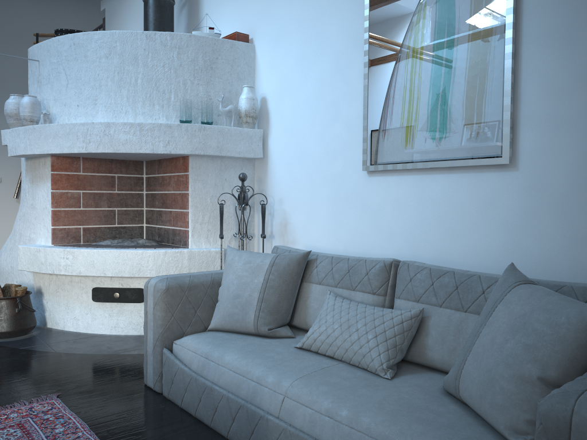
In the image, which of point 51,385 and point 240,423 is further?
point 51,385

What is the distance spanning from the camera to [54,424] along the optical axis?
7.58 ft

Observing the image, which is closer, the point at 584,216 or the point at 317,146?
the point at 584,216

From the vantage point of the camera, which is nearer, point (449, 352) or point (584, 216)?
point (449, 352)

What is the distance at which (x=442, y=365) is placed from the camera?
6.65ft

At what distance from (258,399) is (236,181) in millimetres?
2297

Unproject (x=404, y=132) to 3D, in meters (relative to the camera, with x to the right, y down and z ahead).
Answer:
(0.65, -0.52, 2.98)

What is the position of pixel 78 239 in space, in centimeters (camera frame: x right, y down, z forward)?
(-175, 16, 414)

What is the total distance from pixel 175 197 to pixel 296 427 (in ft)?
8.46

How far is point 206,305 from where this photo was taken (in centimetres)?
281

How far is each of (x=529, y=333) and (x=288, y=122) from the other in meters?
2.67

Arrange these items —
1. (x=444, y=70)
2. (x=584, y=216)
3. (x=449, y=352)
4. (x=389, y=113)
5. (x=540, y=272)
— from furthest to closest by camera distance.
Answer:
(x=389, y=113) > (x=444, y=70) > (x=540, y=272) > (x=584, y=216) > (x=449, y=352)

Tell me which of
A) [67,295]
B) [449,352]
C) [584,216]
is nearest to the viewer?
[449,352]

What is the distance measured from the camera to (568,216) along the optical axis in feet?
7.62

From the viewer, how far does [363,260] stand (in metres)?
2.48

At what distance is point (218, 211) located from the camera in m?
4.02

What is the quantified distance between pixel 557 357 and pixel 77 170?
3747mm

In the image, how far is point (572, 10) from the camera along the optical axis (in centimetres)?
229

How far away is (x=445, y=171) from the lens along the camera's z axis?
9.23ft

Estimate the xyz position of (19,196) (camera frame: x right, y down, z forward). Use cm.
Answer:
(-398, -35, 738)

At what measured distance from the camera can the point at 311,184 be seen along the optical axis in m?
3.66

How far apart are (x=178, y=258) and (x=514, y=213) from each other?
2358 mm

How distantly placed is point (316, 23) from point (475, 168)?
5.42 ft
